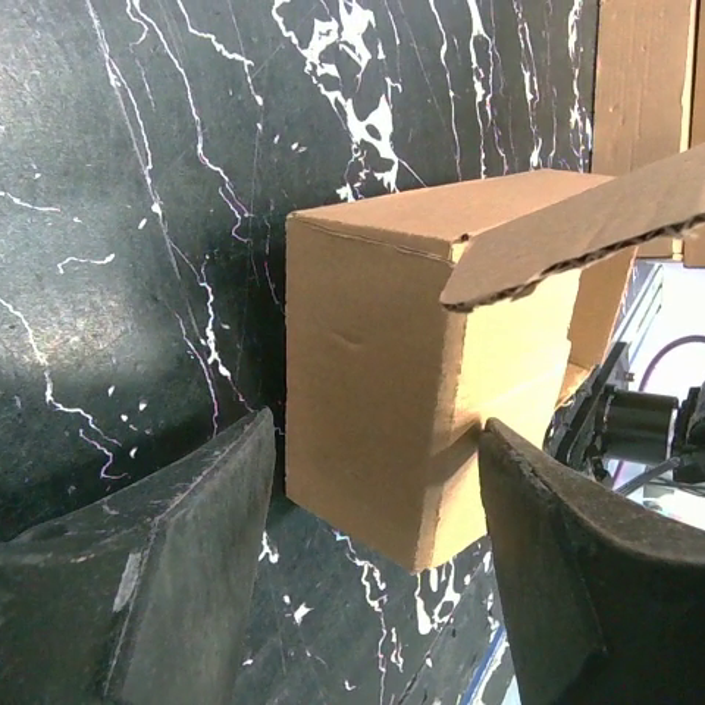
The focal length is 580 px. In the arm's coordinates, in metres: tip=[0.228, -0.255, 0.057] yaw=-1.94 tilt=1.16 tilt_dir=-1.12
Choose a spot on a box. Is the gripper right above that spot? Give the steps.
Box: at (395, 378)
Spot straight below the gripper: (373, 429)
Gap right in the image ≈ -0.004 m
Gap up in the image ≈ 0.014 m
Image right, in the arm's axes = (cos(yaw), sin(yaw)) = (cos(-1.94), sin(-1.94)) = (-0.361, -0.933)
Image up, in the arm's axes = (-sin(yaw), cos(yaw)) = (0.933, -0.361)
Move = gap right * image right + gap up * image up = -0.004 * (-0.361, -0.933) + 0.014 * (0.933, -0.361) = (0.015, -0.001) m
Goal = tip + move = (0.228, -0.255) + (0.015, -0.001) = (0.243, -0.256) m
Length of the move = sqrt(0.015^2 + (-0.001)^2) = 0.015 m
Lined up (within 0.02 m)? 0.015 < 0.02, so yes
